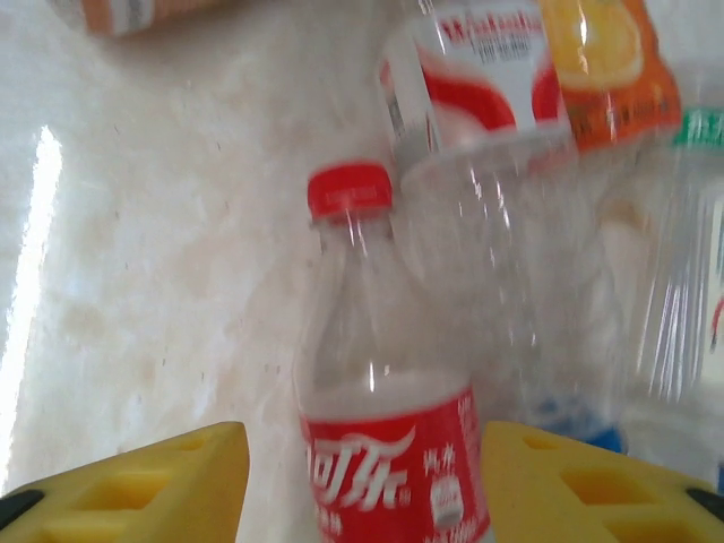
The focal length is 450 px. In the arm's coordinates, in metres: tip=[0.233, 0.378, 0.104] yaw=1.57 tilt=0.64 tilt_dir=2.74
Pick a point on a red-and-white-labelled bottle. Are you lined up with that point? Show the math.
Red-and-white-labelled bottle: at (390, 429)
Spot straight below the gripper: (322, 410)
Offset right in the image ≈ 0.017 m
Offset up in the image ≈ -0.004 m
Image right, in the arm's axes = (cos(yaw), sin(yaw)) = (cos(1.57), sin(1.57)) = (0.001, 1.000)
Image up, in the arm's axes = (-sin(yaw), cos(yaw)) = (-1.000, 0.001)
Move = offset right × image right + offset up × image up = 0.017 × (0.001, 1.000) + (-0.004) × (-1.000, 0.001) = (0.004, 0.017) m
Goal = tip + move = (0.233, 0.378) + (0.004, 0.017) = (0.237, 0.395) m
Length of the move = √(0.004² + 0.017²) = 0.017 m
Lined up (within 0.02 m)? 0.017 < 0.02, so yes
